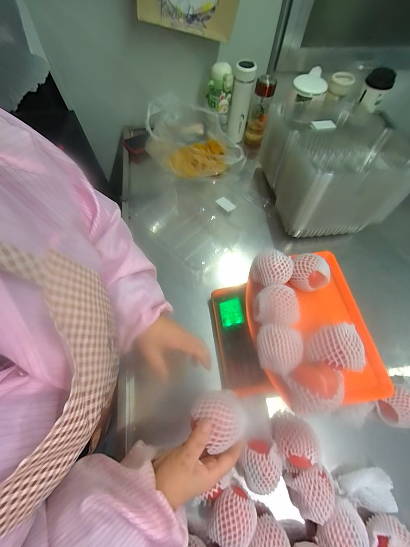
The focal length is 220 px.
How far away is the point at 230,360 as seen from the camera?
1.575 ft

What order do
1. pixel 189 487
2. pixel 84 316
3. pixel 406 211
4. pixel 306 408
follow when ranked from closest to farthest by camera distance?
1. pixel 84 316
2. pixel 189 487
3. pixel 306 408
4. pixel 406 211

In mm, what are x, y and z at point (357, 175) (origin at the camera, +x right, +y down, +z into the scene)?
(322, -207, 458)

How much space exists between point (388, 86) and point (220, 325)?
0.978 meters

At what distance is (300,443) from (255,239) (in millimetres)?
500

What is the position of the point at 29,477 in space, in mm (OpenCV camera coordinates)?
(-139, 160, 175)

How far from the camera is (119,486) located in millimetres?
279

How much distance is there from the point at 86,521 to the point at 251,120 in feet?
3.510

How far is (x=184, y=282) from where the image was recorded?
60.9cm

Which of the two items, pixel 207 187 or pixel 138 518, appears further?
pixel 207 187

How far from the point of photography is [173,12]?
54.6cm

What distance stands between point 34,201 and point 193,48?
0.762 m

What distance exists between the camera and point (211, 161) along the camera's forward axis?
2.446ft

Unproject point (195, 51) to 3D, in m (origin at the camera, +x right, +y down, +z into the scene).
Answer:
(-0.031, -0.669, 0.640)

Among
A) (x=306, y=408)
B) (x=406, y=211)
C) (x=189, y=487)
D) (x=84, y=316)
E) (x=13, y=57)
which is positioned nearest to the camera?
(x=84, y=316)

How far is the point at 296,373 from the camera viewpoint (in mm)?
364

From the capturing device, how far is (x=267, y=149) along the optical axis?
70.2 cm

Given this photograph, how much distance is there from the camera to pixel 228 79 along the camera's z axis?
665 mm

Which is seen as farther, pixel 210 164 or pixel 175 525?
pixel 210 164

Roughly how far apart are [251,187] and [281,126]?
9.52 inches

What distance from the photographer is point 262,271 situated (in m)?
0.419

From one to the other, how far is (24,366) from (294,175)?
0.630 m

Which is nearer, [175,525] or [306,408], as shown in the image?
[175,525]
